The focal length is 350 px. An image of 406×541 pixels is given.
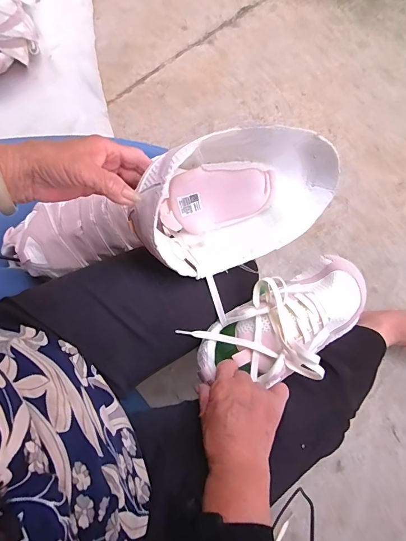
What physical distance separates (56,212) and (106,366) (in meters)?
0.26

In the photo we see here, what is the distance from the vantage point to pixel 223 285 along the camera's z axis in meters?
0.44

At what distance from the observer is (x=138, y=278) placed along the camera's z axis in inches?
15.30

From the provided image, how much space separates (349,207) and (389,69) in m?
0.42

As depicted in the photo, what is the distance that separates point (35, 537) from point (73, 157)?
0.902ft

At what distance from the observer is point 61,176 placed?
30.4 cm

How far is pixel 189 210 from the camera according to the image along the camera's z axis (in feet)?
1.32

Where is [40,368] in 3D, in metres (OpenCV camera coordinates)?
(-0.144, 0.087, 0.311)

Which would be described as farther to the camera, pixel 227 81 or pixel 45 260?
pixel 227 81

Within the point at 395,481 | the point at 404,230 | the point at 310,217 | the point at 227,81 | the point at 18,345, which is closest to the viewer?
the point at 18,345

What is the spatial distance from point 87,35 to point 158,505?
104.4cm

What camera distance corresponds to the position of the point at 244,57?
0.92 meters

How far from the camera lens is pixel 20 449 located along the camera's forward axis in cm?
22.4

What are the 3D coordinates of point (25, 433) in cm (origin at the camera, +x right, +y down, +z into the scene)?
(-11.8, 10.9, 23.4)

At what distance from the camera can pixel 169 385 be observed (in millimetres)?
728

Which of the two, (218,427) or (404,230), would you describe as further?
(404,230)

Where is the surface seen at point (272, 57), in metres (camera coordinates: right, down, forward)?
(0.184, -0.564, 0.928)

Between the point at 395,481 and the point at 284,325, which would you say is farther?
the point at 395,481

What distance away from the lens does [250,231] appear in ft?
1.37

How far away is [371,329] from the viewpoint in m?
0.64

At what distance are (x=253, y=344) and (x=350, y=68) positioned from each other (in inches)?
34.08

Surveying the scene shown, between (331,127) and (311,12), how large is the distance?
36.1 cm

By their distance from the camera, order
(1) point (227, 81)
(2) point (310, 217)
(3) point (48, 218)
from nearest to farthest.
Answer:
(2) point (310, 217) < (3) point (48, 218) < (1) point (227, 81)
